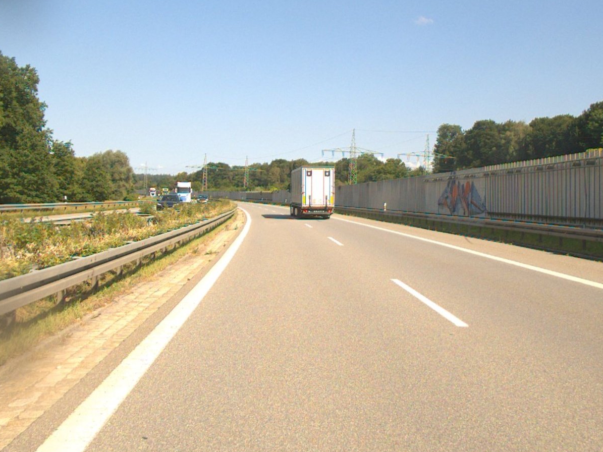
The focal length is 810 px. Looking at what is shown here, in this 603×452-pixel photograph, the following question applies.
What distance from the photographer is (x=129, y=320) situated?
10.4m

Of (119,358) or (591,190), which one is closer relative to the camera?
(119,358)

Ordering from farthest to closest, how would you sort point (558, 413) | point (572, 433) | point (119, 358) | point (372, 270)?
point (372, 270) > point (119, 358) > point (558, 413) > point (572, 433)

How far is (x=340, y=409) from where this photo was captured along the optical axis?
19.6ft

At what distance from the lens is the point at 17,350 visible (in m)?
7.84

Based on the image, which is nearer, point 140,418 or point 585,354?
point 140,418

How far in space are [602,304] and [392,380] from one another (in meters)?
6.19

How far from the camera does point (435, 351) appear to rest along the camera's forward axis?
8.30m

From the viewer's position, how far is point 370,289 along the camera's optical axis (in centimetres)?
1390

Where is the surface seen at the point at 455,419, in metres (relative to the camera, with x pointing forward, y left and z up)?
(5.75, -1.08, -1.29)

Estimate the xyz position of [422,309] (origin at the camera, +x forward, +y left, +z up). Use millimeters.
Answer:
(11375, -1688, -1109)

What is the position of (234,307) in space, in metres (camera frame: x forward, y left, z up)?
(11.57, 0.95, -1.10)

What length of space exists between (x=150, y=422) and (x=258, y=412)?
0.77 meters

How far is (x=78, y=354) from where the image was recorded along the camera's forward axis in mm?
8213

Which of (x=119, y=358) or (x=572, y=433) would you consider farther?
(x=119, y=358)

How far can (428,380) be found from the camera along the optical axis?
22.9 feet

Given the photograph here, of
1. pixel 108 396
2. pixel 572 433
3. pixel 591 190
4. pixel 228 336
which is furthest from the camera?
pixel 591 190

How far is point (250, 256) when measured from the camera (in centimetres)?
2195

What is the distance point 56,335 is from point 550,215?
2644 centimetres

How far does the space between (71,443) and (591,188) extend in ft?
84.8

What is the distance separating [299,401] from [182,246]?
16.3 metres

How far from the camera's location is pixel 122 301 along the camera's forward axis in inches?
477

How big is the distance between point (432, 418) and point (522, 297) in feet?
24.3
